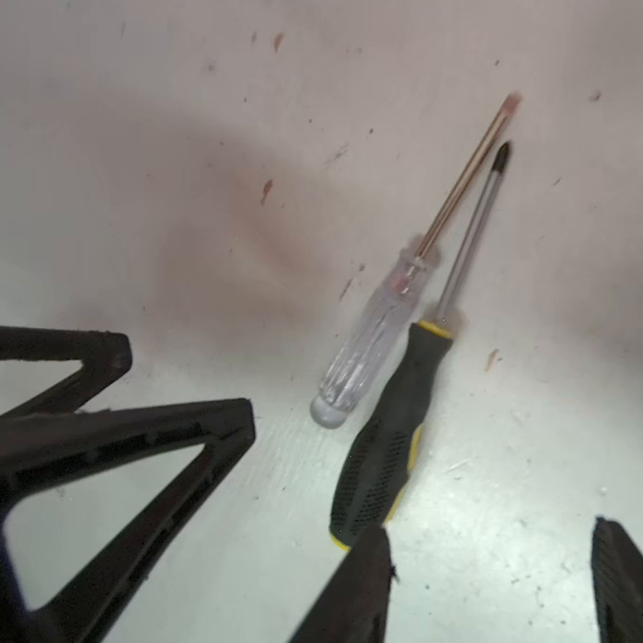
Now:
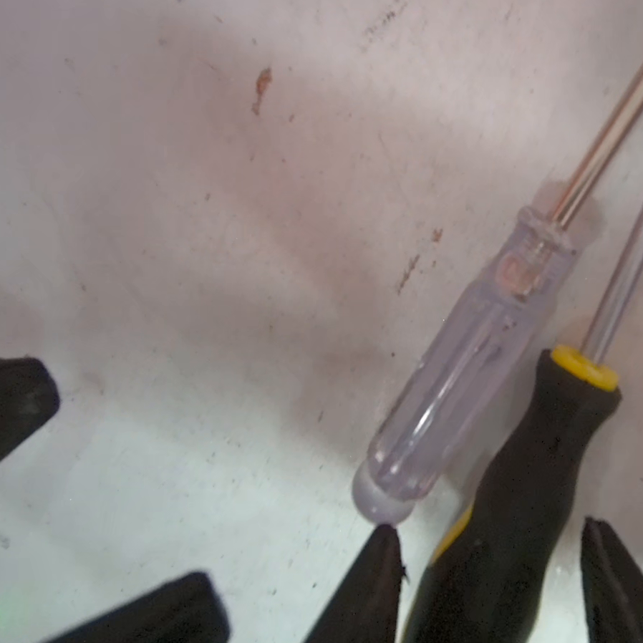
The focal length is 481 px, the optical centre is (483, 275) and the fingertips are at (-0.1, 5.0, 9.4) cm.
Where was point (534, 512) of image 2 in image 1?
[406, 400]
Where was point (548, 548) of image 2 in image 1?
[413, 420]
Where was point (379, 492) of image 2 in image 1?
[327, 407]
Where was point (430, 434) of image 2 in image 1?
[353, 377]
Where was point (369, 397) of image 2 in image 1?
[321, 363]
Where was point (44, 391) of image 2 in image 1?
[126, 355]
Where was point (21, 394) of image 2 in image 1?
[114, 354]
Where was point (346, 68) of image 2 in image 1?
[314, 180]
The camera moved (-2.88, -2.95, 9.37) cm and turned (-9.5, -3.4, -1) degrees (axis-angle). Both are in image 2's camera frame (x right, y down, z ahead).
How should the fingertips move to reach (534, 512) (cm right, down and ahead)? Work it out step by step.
In image 1: (406, 400)
Lens distortion: small
Corrected for the turn = (406, 400) rotated by (9.5, 3.4, 1) degrees = (435, 316)
Disparity in y = 316 - 512 = -196 px
Pixels from centre = 316 - 275 = 41 px
Depth = (focal length * move down - pixels from centre * move ahead) / disparity = (481 * (-2.95) - 41 * 9.37) / (-196) = (-1418.95 - 384.17) / (-196) = -1803.12 / (-196) = 9.2 cm
Right of the camera: about 1.0 cm
Down from the camera: about 4.2 cm
From the fingertips = (right, down, depth) - fingertips = (1.0, 4.2, 9.2) - (-0.1, 5.0, 9.4) = (1.1, -0.8, -0.2) cm
Between the fingers? yes
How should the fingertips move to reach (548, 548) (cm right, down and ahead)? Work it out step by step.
In image 1: (413, 420)
Lens distortion: small
Corrected for the turn = (413, 420) rotated by (9.5, 3.4, 1) degrees = (442, 335)
Disparity in y = 335 - 548 = -213 px
Pixels from centre = 335 - 275 = 60 px
Depth = (focal length * move down - pixels from centre * move ahead) / disparity = (481 * (-2.95) - 60 * 9.37) / (-213) = (-1418.95 - 562.2) / (-213) = -1981.15 / (-213) = 9.3 cm
Right of the camera: about 1.3 cm
Down from the camera: about 4.9 cm
From the fingertips = (right, down, depth) - fingertips = (1.3, 4.9, 9.3) - (-0.1, 5.0, 9.4) = (1.4, -0.1, -0.1) cm
Between the fingers? yes
